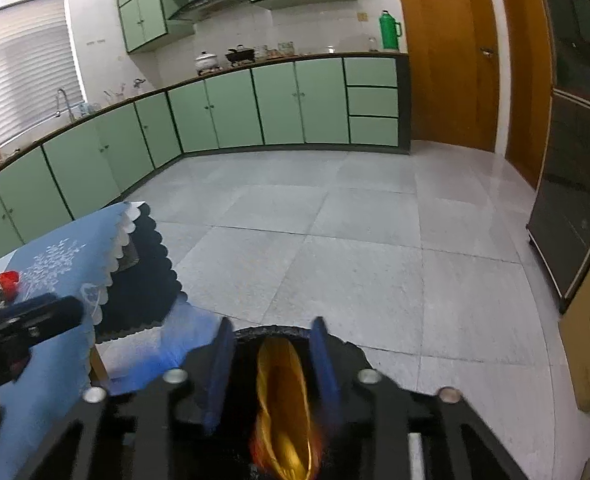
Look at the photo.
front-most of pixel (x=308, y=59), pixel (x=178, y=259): Pixel (x=178, y=259).
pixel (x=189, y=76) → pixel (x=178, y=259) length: 241 cm.
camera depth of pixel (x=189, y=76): 247 cm.
